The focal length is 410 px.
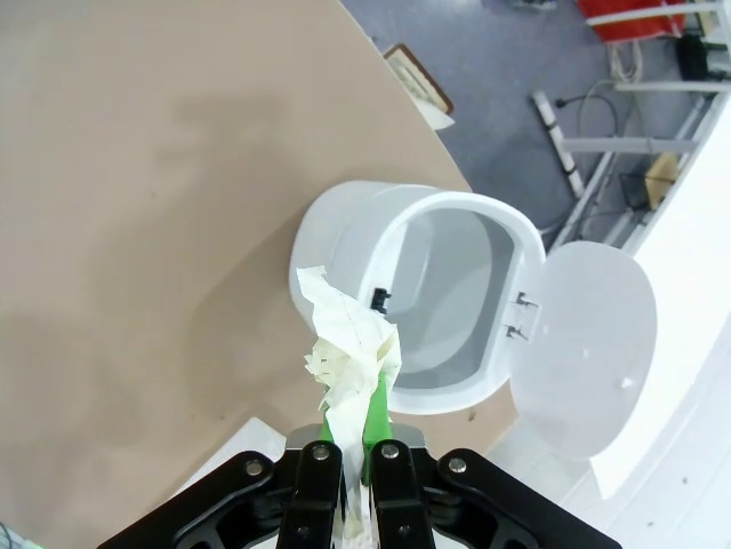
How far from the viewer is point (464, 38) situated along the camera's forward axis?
128.3 cm

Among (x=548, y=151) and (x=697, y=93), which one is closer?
(x=548, y=151)

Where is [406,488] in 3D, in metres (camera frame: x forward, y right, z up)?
(0.085, 0.009, -0.045)

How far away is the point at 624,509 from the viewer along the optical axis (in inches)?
40.11

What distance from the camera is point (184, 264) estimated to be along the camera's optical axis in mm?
292

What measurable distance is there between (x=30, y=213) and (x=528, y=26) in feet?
5.81

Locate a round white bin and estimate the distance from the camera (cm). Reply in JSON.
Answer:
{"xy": [334, 246], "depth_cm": 24.2}

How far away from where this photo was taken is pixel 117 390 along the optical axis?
0.29 metres

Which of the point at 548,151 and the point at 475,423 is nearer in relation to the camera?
the point at 475,423

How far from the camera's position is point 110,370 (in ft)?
0.94

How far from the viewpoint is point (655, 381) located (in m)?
0.68

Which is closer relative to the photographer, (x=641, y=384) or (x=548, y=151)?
(x=641, y=384)

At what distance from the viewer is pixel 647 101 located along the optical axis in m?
1.80

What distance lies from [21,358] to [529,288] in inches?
15.35

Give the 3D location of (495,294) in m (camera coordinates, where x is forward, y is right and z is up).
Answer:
(0.276, 0.089, -0.006)

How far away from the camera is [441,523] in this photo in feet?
0.30

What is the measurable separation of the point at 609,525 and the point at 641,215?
5.480 ft

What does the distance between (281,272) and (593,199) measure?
1.86 metres
